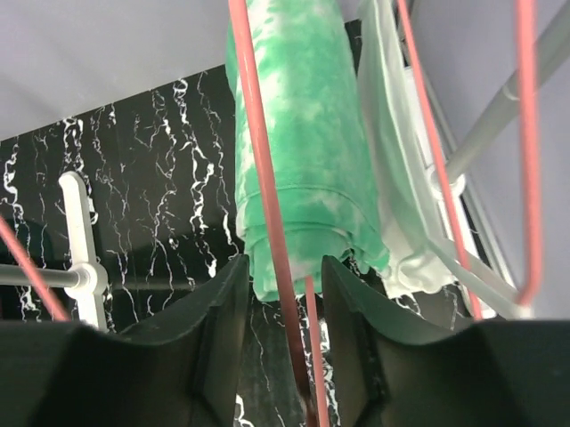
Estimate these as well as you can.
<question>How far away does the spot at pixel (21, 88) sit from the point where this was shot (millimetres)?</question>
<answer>Roughly 543 mm</answer>
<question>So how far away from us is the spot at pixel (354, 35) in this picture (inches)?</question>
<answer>Roughly 22.9 in</answer>
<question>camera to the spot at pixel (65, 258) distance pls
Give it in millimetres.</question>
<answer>Roughly 574 mm</answer>
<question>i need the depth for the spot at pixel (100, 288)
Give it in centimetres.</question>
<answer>Roughly 53.8 cm</answer>
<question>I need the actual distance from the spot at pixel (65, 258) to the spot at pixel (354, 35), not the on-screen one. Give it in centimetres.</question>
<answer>Roughly 61.1 cm</answer>
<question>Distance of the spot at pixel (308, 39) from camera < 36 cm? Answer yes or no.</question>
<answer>Yes</answer>
